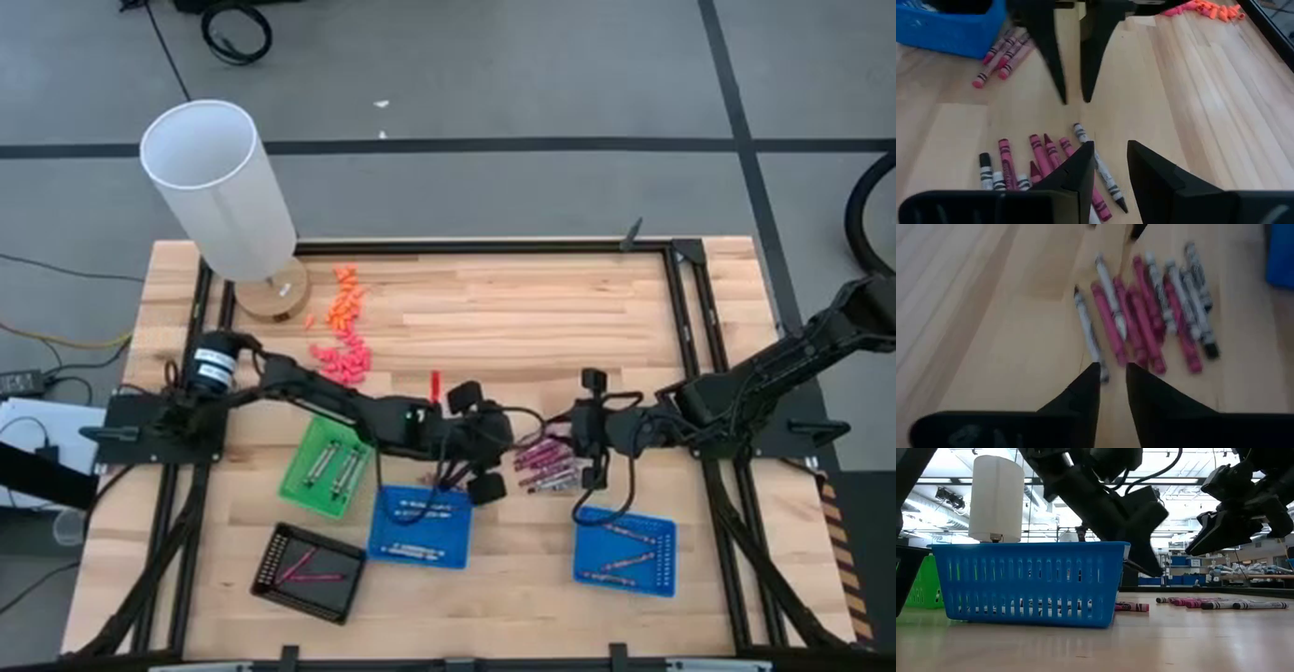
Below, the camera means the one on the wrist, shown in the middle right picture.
Q1. The crayons at pixel 1151,317: left or right of the hand?
1: right 2: left
A1. 1

Q2. The grey crayon at pixel 1087,325: left or right of the hand?
1: right 2: left
A2. 2

Q3. Would the hand remain short of the grey crayon at pixel 1087,325 following a 6 inches forward move along its axis?
1: Yes 2: No
A3. 2

Q4. On the wrist camera, does the arm need to shift up or down to be pointed dead at the crayons at pixel 1151,317?
1: up 2: down
A4. 1

Q5. What's the along-axis gap between the gripper tips and the crayons at pixel 1151,317?
1: 1.7 inches 2: 2.6 inches
A5. 2

